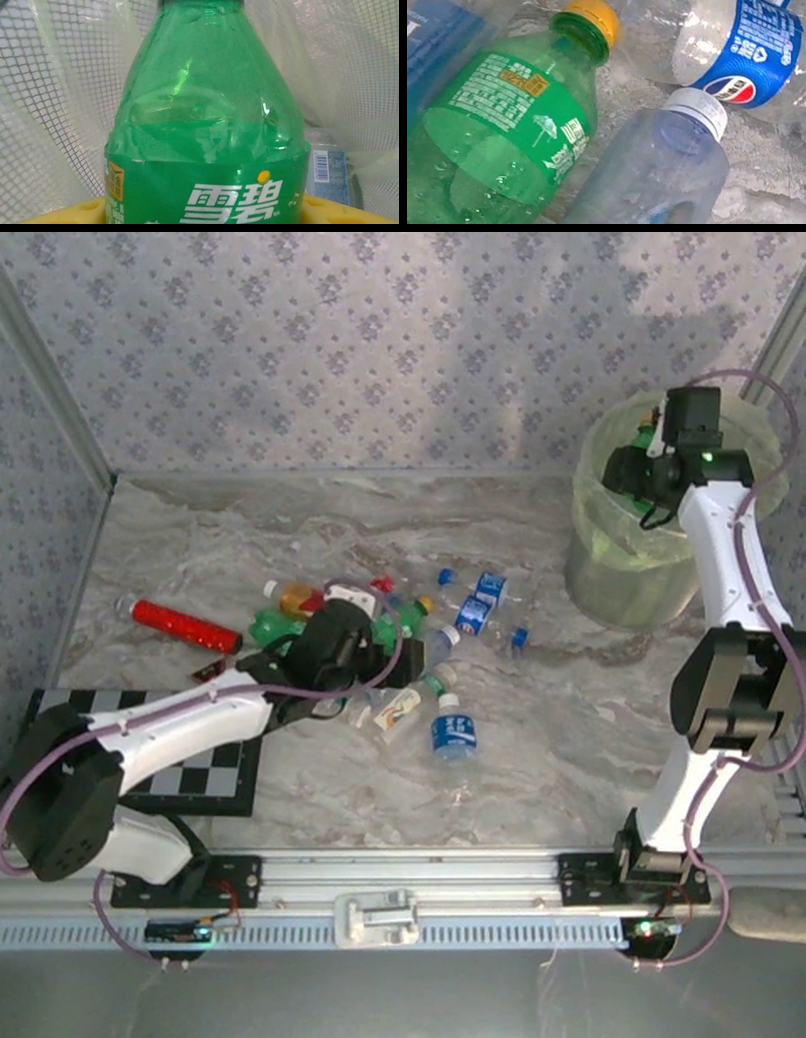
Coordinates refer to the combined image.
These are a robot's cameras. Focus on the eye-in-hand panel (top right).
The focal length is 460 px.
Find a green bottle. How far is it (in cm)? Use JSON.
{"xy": [457, 196], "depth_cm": 15.1}
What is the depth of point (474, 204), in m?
0.152
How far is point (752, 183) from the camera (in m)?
0.260
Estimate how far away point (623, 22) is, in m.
0.217
